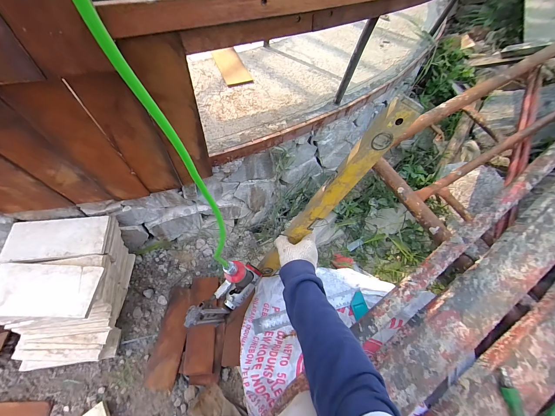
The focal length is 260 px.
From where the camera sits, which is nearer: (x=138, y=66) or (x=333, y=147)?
(x=138, y=66)

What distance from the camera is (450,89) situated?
4.033 ft

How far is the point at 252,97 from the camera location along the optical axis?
2.370 ft

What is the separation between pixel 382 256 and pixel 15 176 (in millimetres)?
947

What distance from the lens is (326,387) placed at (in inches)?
14.43

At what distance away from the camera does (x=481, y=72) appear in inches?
49.27

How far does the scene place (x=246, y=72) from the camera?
790 millimetres

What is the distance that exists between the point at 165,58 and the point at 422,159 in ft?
3.479

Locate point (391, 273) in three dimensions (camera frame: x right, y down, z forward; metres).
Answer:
(0.353, 0.202, 0.789)

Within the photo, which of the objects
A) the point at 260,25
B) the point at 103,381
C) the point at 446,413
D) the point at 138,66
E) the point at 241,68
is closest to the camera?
the point at 138,66

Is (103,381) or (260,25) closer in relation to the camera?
(260,25)

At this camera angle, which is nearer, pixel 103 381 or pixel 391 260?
pixel 103 381

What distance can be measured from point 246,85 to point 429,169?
78.4 centimetres

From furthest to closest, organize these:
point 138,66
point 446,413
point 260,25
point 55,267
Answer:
point 55,267 > point 446,413 > point 260,25 > point 138,66

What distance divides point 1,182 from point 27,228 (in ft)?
0.548

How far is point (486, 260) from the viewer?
1.802 ft

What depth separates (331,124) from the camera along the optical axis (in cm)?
75.8

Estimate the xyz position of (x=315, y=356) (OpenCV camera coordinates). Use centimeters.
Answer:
(6.1, 24.1, 41.5)

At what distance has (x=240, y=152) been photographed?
2.046ft

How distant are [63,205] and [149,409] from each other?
20.78 inches

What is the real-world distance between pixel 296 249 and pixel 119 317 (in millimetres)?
544

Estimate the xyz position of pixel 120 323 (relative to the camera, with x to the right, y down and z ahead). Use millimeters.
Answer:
(-434, 321, 707)

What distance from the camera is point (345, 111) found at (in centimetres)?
73.7
